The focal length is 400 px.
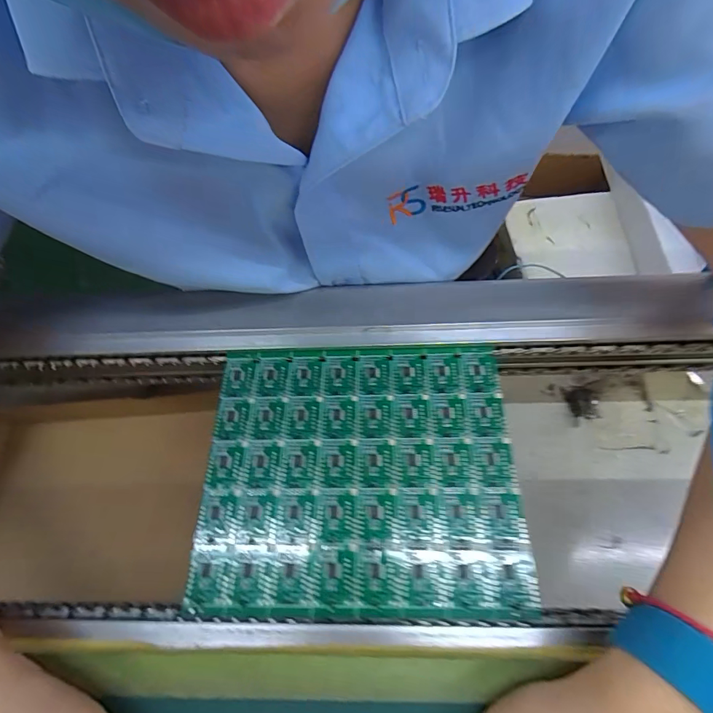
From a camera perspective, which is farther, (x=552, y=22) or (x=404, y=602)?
(x=404, y=602)

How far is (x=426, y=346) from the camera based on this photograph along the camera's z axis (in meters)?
0.262

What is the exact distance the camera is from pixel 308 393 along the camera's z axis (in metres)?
0.252

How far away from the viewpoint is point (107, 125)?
19.2cm

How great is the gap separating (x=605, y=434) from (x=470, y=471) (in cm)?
17.8

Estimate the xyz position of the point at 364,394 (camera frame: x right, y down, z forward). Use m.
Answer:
(0.005, 0.024, 0.250)

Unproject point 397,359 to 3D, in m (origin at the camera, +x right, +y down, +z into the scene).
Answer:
(0.027, 0.002, 0.260)

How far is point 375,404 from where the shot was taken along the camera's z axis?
0.807ft

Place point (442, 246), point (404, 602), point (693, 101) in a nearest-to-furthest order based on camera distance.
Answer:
point (693, 101), point (404, 602), point (442, 246)

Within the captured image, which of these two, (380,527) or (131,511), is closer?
(380,527)

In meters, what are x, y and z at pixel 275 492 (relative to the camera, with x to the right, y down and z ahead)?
(-0.045, 0.076, 0.226)

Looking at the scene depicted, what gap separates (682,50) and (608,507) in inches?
11.17

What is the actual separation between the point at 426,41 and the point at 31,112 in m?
0.173

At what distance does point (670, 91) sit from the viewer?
16.0cm

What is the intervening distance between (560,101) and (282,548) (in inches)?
9.71

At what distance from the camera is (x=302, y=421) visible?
244 mm

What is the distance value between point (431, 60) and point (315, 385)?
17.5 cm

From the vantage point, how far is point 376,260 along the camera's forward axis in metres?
0.260

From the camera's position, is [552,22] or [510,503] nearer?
[552,22]

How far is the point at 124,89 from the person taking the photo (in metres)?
0.155

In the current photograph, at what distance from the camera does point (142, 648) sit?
18.8cm

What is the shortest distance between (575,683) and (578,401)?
0.240 metres

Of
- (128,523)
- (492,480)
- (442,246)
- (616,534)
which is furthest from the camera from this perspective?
(128,523)
